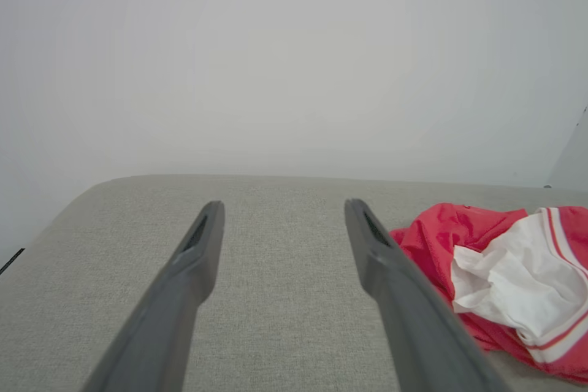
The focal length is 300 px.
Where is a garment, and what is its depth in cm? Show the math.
Location: (545, 276)
Opposite edges: (524, 362), (528, 215)
Size in the image = sqrt((528 - 524)^2 + (362 - 215)^2) = 147 px
Physical size: about 12.5 cm
Distance from the camera = focal length * physical size / size in the image = 300 * 12.5 / 147 = 25.5 cm
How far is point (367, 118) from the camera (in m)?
0.634
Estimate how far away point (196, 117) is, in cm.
60.3
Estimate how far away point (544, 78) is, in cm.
62.6
